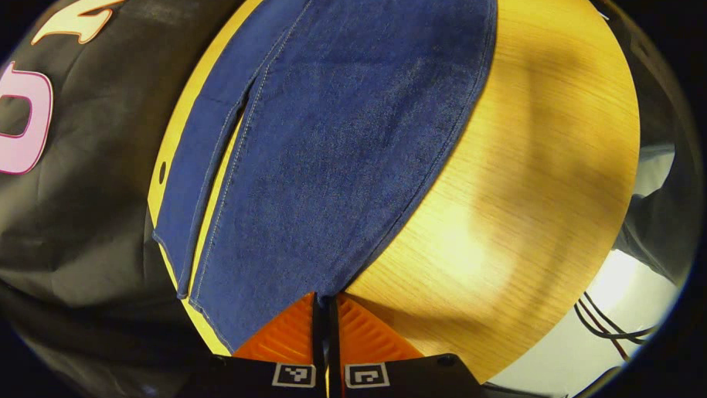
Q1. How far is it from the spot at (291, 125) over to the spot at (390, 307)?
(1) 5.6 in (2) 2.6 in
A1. 1

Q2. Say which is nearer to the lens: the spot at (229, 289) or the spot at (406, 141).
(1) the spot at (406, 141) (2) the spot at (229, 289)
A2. 1

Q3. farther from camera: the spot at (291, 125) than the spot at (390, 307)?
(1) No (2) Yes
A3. 2

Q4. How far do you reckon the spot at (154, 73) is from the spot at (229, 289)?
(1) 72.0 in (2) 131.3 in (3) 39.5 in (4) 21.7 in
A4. 4

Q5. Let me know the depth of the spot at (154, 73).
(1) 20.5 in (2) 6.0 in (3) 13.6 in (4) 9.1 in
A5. 3

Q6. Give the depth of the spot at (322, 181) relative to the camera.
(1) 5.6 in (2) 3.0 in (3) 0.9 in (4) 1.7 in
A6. 1

